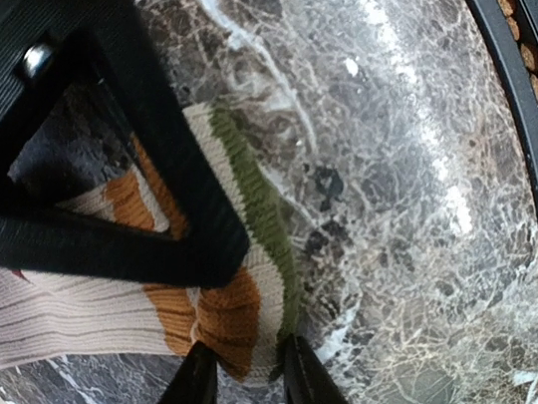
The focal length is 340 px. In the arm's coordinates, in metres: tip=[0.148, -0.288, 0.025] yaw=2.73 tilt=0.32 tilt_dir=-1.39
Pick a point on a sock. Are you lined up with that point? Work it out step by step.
Sock: at (230, 315)
Spot straight below the gripper: (251, 352)
Offset right in the image ≈ -0.004 m
Offset up in the image ≈ 0.019 m
Image right, in the arm's axes = (cos(yaw), sin(yaw)) = (cos(2.73), sin(2.73)) = (-0.916, 0.400)
Image up, in the arm's axes = (-sin(yaw), cos(yaw)) = (-0.400, -0.916)
Move = offset right × image right + offset up × image up = -0.004 × (-0.916, 0.400) + 0.019 × (-0.400, -0.916) = (-0.004, -0.019) m
Target = tip + move = (0.148, -0.288) + (-0.004, -0.019) = (0.144, -0.307) m
Length of the move = √((-0.004)² + (-0.019)²) = 0.019 m
Lined up (within 0.02 m)? 0.019 < 0.02, so yes
